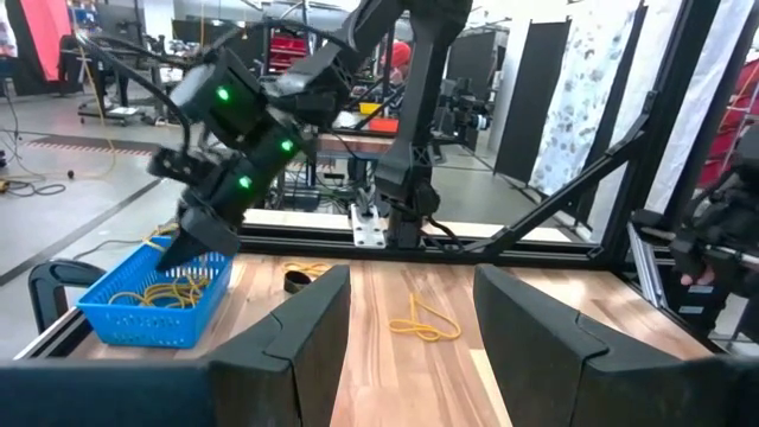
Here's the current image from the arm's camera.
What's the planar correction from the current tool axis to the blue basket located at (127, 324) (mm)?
left 254 mm; down 165 mm
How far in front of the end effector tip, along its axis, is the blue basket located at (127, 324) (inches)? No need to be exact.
8 in
